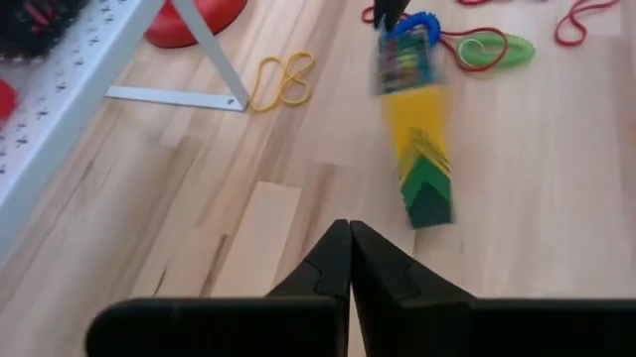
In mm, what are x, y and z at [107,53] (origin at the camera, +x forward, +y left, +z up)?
(168, 113, 68)

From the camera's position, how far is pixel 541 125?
244 millimetres

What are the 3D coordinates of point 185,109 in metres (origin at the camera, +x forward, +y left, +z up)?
(0.331, 0.140, 0.074)

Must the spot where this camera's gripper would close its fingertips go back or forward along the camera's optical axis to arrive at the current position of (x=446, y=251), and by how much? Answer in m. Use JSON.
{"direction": "forward", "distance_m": 0.110}

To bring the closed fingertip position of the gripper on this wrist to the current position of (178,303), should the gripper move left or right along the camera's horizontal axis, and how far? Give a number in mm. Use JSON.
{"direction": "left", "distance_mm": 26}

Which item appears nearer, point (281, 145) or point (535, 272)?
point (535, 272)

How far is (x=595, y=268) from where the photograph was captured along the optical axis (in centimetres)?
19.7

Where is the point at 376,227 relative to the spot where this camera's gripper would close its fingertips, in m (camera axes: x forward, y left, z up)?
(0.127, -0.031, -0.015)

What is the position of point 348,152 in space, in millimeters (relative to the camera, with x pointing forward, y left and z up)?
(269, -23, 24)

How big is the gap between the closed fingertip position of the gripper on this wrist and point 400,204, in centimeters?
14.0

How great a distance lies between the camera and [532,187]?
0.741 ft

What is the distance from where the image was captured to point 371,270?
73 mm

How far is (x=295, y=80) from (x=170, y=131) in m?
0.136

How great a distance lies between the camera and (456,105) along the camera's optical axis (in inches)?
10.50

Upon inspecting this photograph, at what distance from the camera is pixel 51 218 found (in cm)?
30.6

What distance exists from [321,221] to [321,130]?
0.276 ft

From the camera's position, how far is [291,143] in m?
0.285

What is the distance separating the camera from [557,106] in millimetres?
248

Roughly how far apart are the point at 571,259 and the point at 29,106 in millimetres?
320

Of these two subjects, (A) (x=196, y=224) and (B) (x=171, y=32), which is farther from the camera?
(B) (x=171, y=32)

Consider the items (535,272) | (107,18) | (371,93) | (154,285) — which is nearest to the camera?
(107,18)

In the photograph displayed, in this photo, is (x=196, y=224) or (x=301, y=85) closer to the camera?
(x=196, y=224)

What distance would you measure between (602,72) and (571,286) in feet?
0.574

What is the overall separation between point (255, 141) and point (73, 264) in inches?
7.58

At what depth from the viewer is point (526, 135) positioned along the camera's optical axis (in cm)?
24.3

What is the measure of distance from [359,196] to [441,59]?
151 mm

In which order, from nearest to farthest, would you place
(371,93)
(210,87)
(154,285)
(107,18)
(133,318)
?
(133,318), (107,18), (154,285), (371,93), (210,87)
